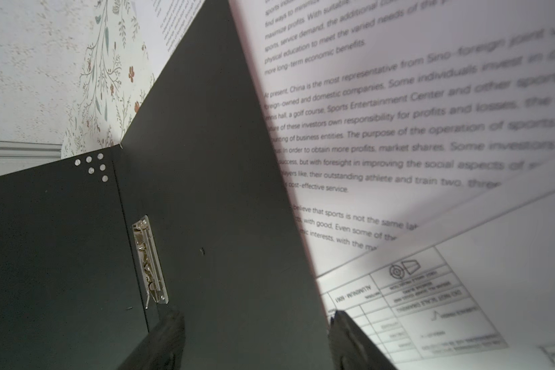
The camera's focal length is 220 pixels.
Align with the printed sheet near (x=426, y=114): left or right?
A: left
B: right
B
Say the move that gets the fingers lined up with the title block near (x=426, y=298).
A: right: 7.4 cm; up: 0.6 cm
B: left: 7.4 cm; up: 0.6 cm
A
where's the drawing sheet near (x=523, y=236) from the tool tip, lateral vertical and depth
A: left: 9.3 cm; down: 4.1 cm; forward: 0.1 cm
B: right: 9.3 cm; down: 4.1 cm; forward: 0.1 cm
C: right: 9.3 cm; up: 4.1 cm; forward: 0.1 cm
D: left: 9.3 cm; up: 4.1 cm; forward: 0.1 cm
C
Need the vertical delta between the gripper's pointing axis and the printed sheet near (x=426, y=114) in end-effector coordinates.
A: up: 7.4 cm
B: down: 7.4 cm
A
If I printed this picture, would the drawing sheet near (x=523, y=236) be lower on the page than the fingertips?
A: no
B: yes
A
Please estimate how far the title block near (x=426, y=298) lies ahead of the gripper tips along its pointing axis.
0.6 cm.
